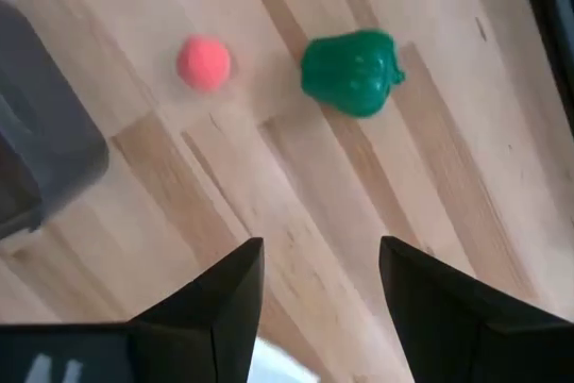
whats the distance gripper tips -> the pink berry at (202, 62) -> 5.6 inches
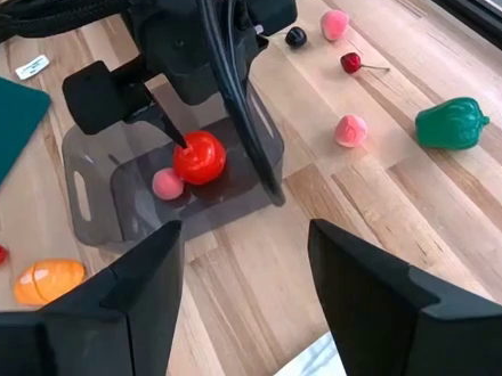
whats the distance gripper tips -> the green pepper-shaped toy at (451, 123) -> 12.2 inches
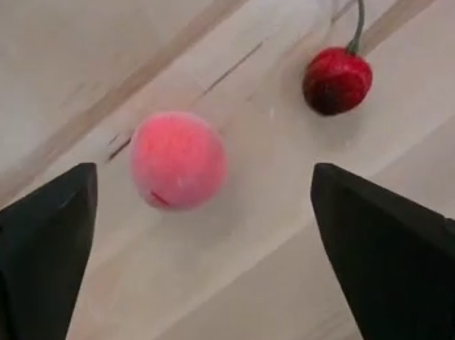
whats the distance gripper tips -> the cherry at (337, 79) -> 2.4 inches
